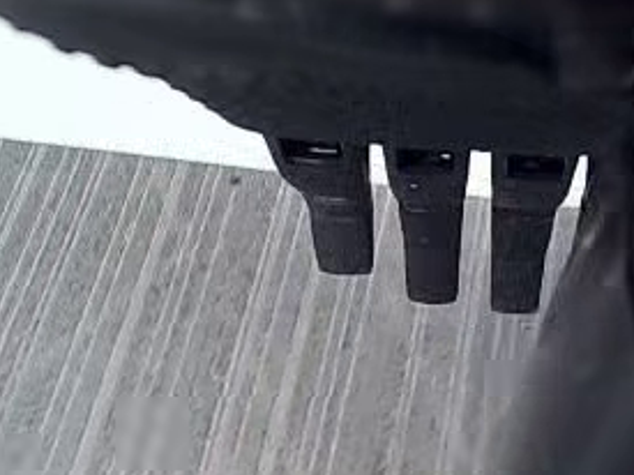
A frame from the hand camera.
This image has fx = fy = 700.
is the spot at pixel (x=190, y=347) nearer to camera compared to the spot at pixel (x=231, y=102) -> Nope.
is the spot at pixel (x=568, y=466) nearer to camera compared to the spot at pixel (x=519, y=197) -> Yep.
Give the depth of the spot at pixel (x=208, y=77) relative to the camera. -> Around 2.8 in.
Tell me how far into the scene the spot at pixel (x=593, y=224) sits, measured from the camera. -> Around 2.3 in.
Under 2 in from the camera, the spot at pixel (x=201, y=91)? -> Nope.
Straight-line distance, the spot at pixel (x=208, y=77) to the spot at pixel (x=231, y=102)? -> Around 0.3 in.
